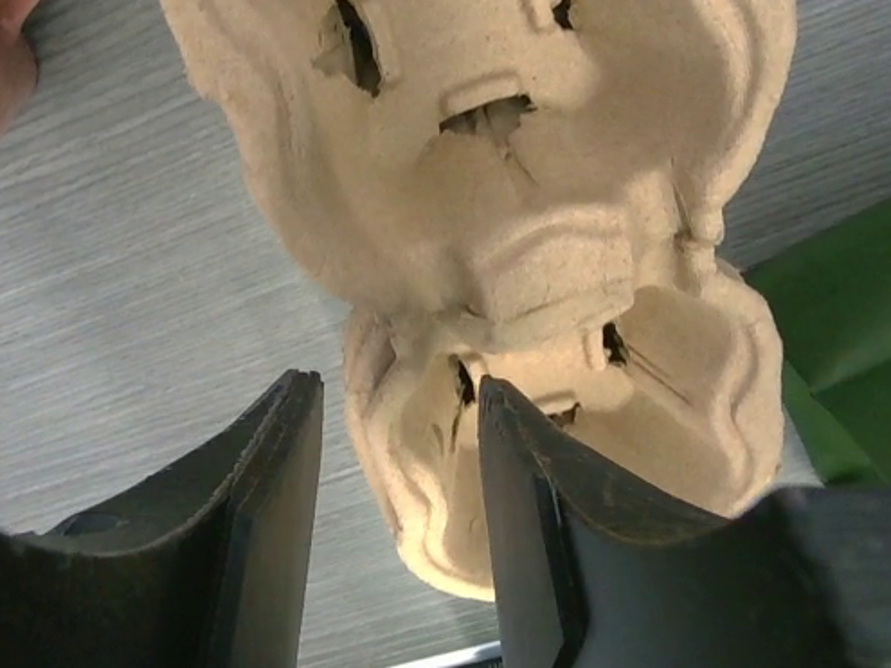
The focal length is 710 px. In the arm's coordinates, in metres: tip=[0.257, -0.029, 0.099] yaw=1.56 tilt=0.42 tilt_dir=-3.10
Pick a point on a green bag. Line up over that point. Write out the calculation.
Green bag: at (877, 299)
Where the gripper would land: (398, 375)
Error right in the picture ≈ 0.154 m
Error up in the picture ≈ -0.018 m (measured in the arm's xy plane; from this camera angle, the point appears above the landing spot)
Picture right, in the arm's axes = (cos(yaw), sin(yaw)) = (cos(1.56), sin(1.56)) = (0.011, 1.000)
Picture up, in the arm's axes = (-sin(yaw), cos(yaw)) = (-1.000, 0.011)
Move = error right * picture right + error up * picture up = 0.154 * (0.011, 1.000) + (-0.018) * (-1.000, 0.011) = (0.020, 0.154) m
Goal = tip + move = (0.257, -0.029) + (0.020, 0.154) = (0.277, 0.125) m
Length of the move = sqrt(0.020^2 + 0.154^2) = 0.155 m
Lined up before the move (within 0.02 m)? 0.155 >= 0.02, so no
